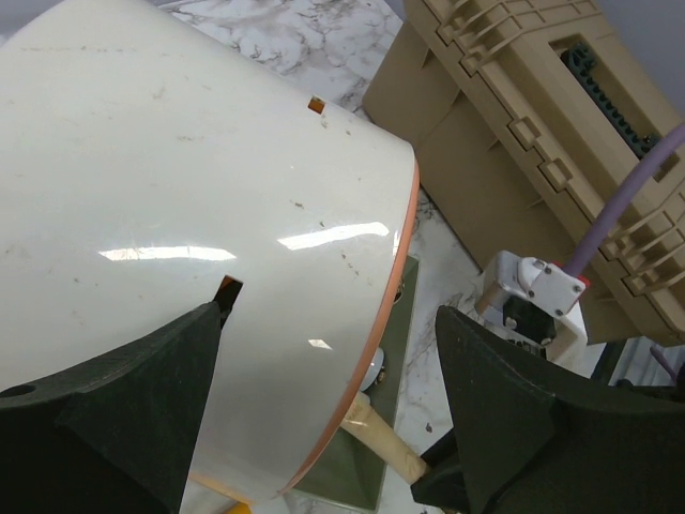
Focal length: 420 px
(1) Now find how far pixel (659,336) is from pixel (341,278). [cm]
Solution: The distance is about 37.3 cm.
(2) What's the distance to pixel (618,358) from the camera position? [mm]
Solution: I'd say 601 mm.
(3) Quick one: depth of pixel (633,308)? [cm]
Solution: The camera is 39.0 cm from pixel (633,308).
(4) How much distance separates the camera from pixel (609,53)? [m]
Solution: The camera is 0.456 m from pixel (609,53).
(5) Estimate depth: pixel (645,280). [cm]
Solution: 37.8 cm from the camera.
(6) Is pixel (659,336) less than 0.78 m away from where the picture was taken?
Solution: yes
